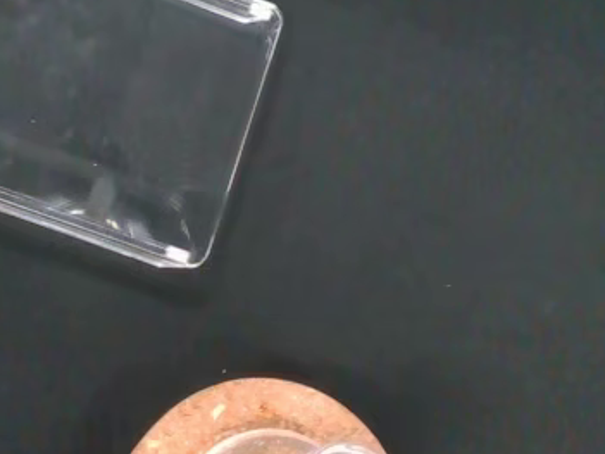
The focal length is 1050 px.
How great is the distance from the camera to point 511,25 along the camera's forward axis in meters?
0.374

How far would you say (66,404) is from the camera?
29.7 cm

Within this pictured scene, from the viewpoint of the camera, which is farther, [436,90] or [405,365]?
[436,90]

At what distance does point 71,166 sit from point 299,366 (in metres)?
0.091

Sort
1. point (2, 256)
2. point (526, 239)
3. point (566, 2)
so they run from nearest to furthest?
point (2, 256) → point (526, 239) → point (566, 2)

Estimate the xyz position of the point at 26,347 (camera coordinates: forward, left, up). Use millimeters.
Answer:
(298, 79, -35)

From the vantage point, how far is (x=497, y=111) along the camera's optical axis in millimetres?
362

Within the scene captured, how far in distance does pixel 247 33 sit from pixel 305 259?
3.07 inches

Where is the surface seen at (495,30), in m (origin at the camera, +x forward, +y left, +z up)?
(0.372, -0.067, 0.069)

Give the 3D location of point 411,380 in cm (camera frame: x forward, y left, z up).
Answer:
(32.6, -3.3, -4.6)

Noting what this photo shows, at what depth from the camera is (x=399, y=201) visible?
0.343m

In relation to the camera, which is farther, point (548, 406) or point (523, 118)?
point (523, 118)

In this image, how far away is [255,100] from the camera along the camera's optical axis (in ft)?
1.111

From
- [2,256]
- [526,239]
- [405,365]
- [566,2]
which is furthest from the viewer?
[566,2]

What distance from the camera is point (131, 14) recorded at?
1.099 ft

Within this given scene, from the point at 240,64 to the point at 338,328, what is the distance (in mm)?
91

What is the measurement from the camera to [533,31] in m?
0.376

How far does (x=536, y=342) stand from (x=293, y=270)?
80 millimetres

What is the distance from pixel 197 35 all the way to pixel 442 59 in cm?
8.5

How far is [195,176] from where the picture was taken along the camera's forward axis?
0.325 metres

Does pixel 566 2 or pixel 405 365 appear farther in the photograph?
pixel 566 2

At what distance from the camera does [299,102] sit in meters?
0.344

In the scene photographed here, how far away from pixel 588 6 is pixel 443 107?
0.239 ft
